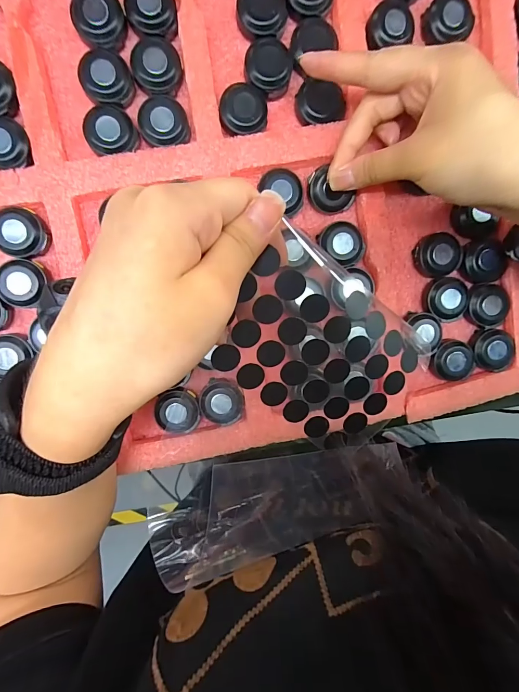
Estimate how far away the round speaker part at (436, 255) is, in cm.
23.6
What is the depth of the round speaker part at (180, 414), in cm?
22.7
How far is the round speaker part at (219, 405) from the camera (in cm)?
22.9
